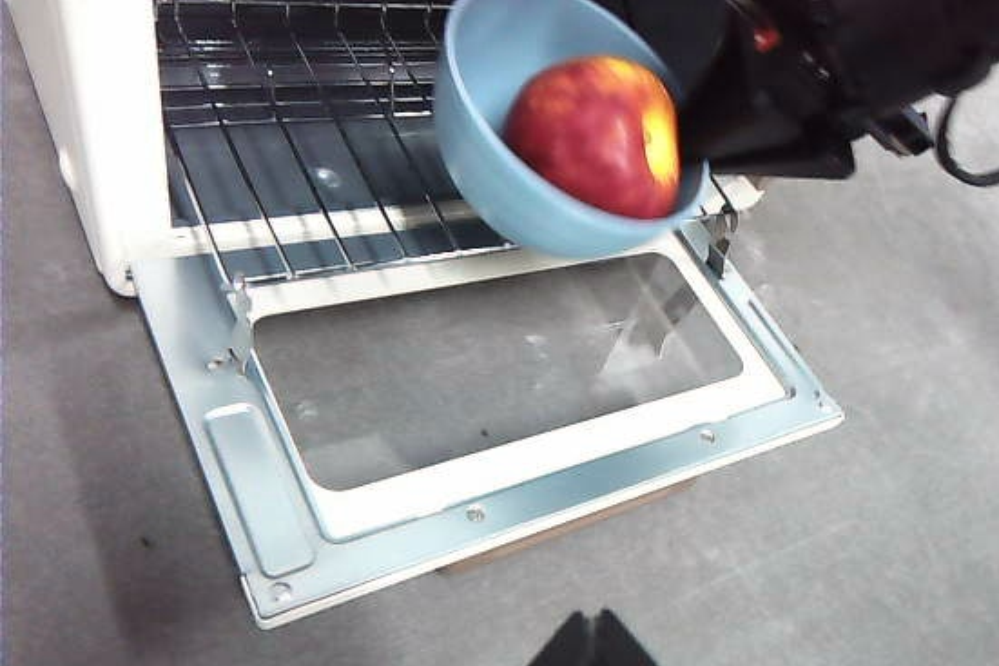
<question>I need the distance from the fingertips to the bowl at [486, 166]. Measure in inches. A rough figure will do. Just the number.</question>
<answer>10</answer>
